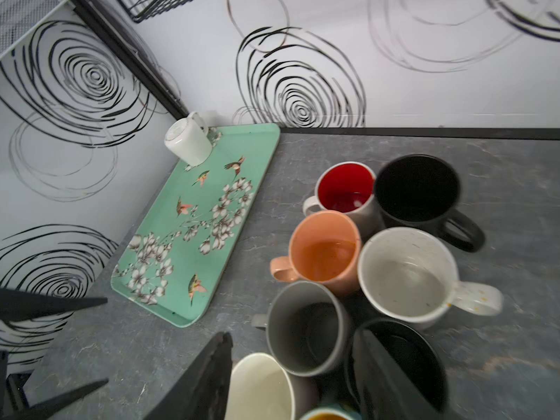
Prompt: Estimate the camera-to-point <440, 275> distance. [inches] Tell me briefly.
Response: Estimated at 9.4 inches.

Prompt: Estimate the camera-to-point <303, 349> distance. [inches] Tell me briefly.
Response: Estimated at 11.8 inches.

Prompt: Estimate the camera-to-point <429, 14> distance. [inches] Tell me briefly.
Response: Estimated at 11.7 inches.

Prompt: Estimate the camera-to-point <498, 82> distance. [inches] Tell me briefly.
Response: Estimated at 12.5 inches.

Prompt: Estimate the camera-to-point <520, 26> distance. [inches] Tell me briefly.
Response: Estimated at 10.4 inches.

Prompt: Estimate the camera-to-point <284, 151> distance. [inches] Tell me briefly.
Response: Estimated at 20.9 inches.

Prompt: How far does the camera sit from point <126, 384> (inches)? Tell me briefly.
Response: Somewhere near 16.7 inches.

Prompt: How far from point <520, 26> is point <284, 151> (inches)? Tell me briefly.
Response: The distance is about 15.6 inches.

